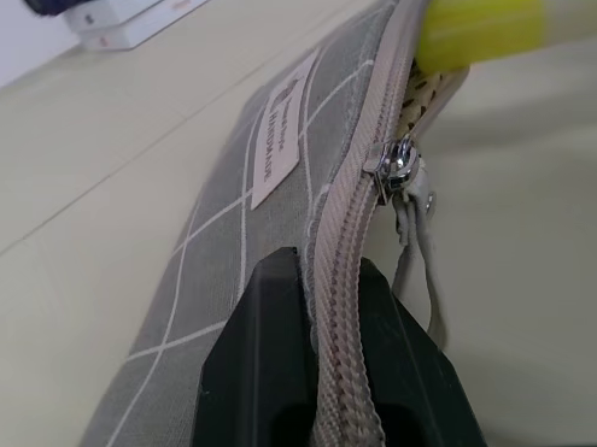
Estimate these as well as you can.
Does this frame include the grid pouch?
yes
